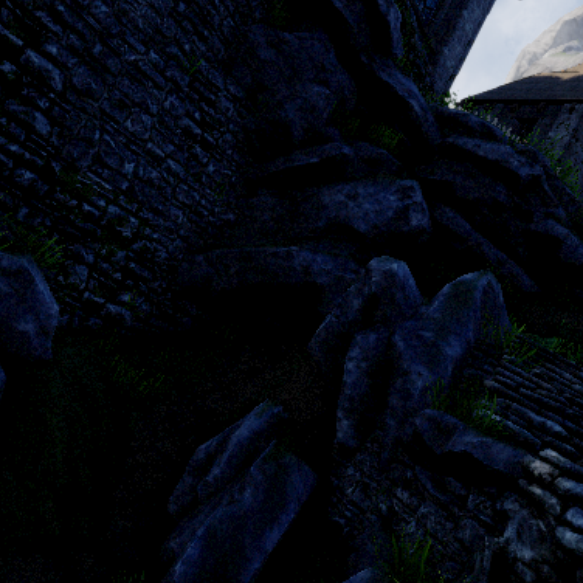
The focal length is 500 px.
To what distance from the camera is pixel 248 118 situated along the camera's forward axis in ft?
45.1

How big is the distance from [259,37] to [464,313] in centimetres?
889

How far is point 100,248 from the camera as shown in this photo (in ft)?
37.3

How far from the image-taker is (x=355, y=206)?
1331 centimetres

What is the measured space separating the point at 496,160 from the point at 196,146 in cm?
846

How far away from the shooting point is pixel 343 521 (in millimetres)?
7578

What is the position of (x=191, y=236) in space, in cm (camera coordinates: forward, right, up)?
(1307, -259, 136)

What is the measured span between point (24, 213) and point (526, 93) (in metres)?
23.8

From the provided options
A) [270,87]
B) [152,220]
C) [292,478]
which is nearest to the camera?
[292,478]

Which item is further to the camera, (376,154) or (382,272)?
(376,154)

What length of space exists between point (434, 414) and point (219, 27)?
1105 cm

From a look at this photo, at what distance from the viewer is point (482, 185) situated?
1512 centimetres

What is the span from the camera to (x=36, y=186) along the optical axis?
10.3m

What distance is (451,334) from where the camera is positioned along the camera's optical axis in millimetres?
9223

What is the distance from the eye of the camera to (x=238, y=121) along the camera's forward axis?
44.5 ft

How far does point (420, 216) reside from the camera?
1380 centimetres

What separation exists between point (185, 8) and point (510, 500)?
40.5 feet

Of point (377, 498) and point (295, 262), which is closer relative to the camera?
point (377, 498)

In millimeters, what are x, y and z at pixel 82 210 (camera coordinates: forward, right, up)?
(11102, -4567, 1726)

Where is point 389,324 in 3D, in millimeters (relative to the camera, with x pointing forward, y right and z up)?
(9486, 1874, -670)

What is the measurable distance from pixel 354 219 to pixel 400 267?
11.6ft

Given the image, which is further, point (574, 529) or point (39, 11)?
point (39, 11)

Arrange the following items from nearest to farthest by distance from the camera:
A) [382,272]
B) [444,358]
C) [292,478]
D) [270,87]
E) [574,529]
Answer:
[574,529] → [292,478] → [444,358] → [382,272] → [270,87]
